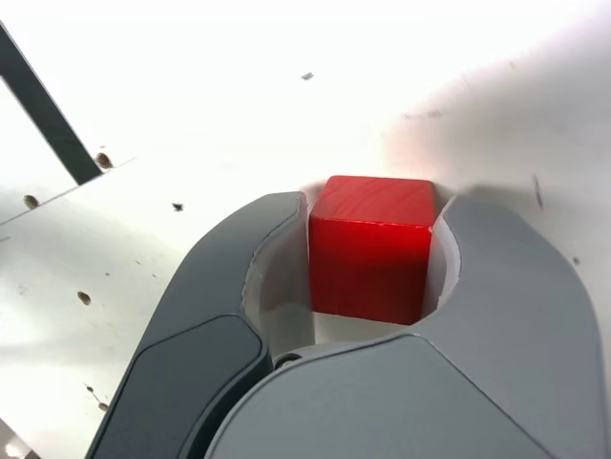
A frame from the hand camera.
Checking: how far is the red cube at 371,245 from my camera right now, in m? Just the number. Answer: 0.120
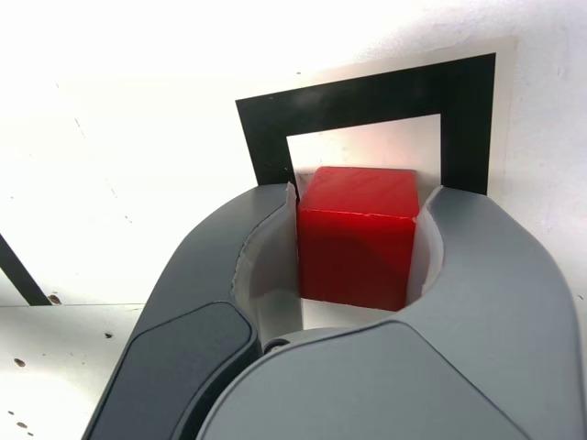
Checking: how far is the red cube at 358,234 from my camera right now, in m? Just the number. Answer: 0.122
